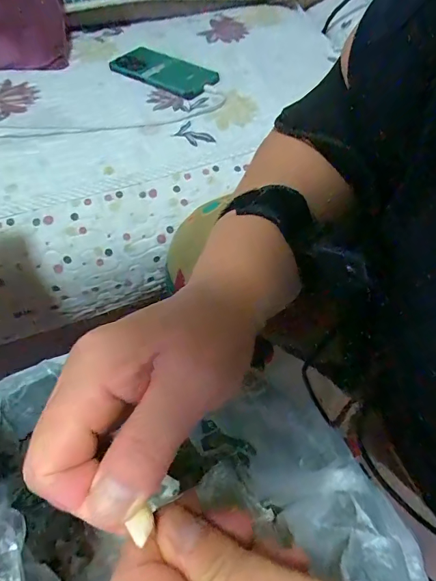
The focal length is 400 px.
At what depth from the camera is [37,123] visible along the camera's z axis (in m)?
0.509

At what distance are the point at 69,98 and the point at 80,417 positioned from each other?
538 millimetres

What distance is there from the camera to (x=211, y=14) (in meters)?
0.698

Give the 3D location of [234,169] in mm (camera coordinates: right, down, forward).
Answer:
(20, -147, 484)

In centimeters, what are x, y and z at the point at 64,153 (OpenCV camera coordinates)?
(-18.6, -16.6, 48.3)

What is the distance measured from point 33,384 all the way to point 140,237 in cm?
26.4

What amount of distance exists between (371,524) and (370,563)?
0.015 metres

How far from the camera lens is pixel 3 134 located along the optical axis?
49.6cm

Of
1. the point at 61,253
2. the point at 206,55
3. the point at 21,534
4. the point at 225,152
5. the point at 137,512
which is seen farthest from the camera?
the point at 206,55

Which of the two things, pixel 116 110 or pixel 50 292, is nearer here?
pixel 50 292

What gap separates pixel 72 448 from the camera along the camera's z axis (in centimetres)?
13.9

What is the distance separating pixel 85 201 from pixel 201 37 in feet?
1.283

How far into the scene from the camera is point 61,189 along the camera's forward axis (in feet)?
1.482

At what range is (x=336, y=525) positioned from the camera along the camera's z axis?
0.650 ft

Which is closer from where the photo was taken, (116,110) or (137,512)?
(137,512)

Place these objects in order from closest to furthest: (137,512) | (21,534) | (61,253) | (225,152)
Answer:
(137,512)
(21,534)
(61,253)
(225,152)

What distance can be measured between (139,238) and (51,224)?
0.096 meters

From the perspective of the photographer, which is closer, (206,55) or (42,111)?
(42,111)

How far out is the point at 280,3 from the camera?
2.406 ft

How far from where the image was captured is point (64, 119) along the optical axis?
1.692 feet

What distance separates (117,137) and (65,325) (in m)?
0.249

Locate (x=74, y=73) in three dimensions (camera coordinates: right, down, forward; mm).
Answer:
(-214, -324, 595)

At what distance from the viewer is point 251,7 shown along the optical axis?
705mm
